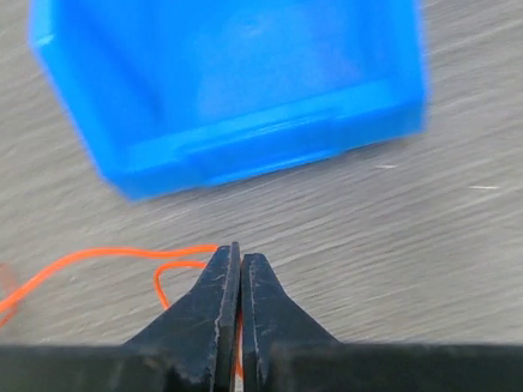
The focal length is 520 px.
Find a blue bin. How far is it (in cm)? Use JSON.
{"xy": [227, 44], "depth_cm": 32.3}
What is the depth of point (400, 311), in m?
0.241
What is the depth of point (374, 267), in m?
0.252
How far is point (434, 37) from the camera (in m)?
0.291
